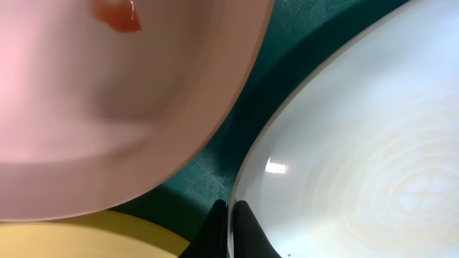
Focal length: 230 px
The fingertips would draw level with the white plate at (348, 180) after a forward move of 1.5 cm.
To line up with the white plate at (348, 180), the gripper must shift right.
